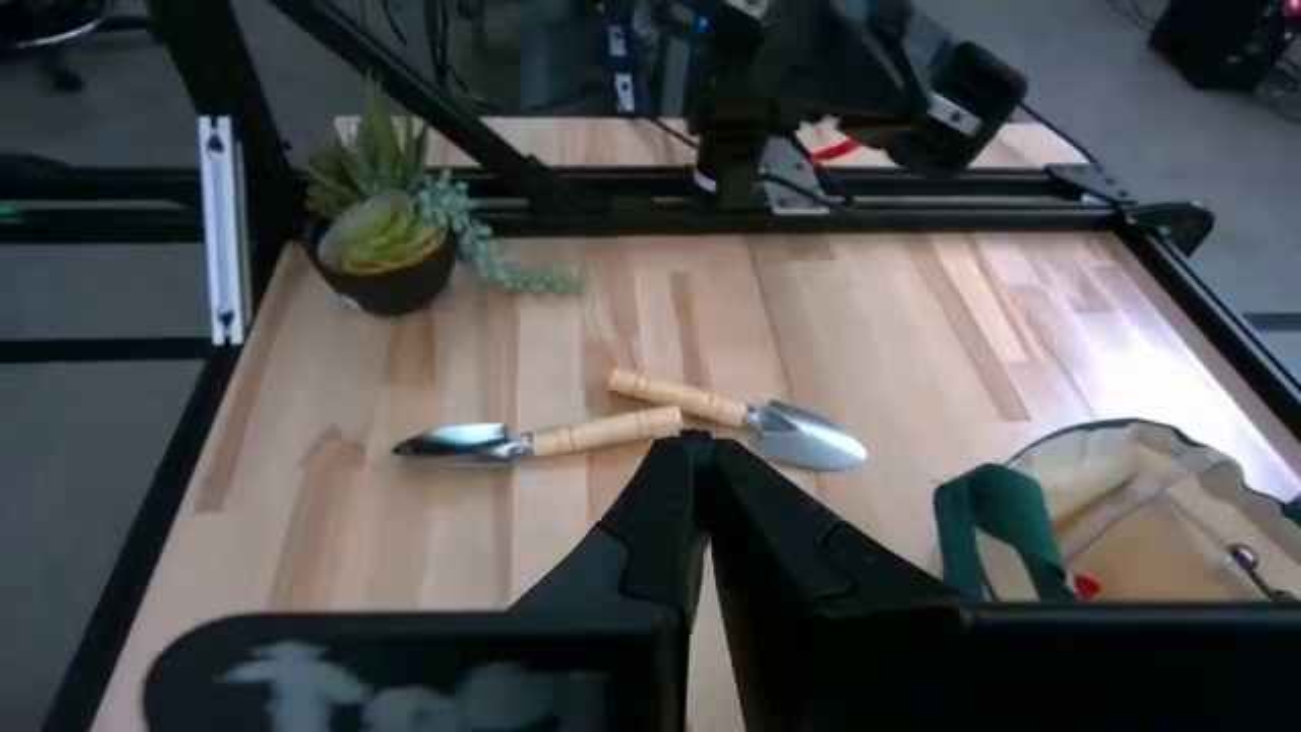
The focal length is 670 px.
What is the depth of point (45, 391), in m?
1.381
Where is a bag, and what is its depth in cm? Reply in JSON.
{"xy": [1112, 515], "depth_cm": 29.8}
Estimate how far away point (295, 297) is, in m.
0.479
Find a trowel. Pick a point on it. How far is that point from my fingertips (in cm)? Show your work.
Where the fingertips would meet: pixel (711, 474), depth ≈ 10.9 cm
Trowel: pixel (801, 440), depth ≈ 42.0 cm
Forward = object depth − fingertip depth = 42.0 − 10.9 = 31.1 cm
Right of the fingertips ≈ 8.7 cm
Down from the fingertips ≈ 3.1 cm
Straight-line distance = √(forward² + right² + down²) = √(31.1² + 8.7² + 3.1²) = 32.4 cm
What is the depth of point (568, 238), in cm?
54.2
